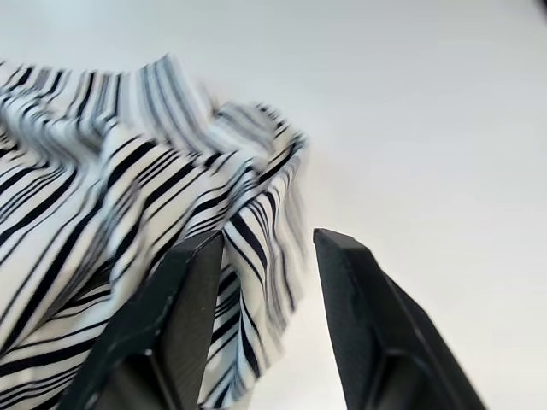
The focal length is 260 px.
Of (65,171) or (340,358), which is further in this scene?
(65,171)

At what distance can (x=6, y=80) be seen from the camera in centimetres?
17.4

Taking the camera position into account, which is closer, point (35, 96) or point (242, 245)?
point (242, 245)

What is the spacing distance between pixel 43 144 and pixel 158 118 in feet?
0.224

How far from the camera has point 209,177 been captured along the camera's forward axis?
0.489 ft

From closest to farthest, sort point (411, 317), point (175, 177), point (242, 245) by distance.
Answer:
point (411, 317), point (242, 245), point (175, 177)

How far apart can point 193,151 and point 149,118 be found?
4.1 centimetres

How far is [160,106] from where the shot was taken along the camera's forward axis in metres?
0.176

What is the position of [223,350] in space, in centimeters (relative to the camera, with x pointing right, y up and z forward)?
(-1.9, -5.1, 10.2)

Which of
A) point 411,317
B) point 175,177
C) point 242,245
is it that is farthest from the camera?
point 175,177

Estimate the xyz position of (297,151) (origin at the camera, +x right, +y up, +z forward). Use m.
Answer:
(0.018, 0.046, 0.173)

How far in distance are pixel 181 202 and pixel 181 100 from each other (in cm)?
8.6

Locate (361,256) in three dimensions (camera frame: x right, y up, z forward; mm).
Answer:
(24, -10, 70)

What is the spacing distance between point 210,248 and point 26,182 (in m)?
0.130

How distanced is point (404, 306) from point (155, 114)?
0.584 feet

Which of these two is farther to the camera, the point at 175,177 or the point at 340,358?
the point at 175,177

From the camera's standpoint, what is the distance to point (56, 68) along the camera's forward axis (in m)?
0.186

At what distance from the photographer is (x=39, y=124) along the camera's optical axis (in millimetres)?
155

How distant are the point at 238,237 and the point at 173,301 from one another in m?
0.043

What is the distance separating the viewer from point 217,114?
178mm

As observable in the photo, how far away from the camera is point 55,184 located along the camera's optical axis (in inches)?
5.51

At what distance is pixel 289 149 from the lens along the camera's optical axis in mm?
172

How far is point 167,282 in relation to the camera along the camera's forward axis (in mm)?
64
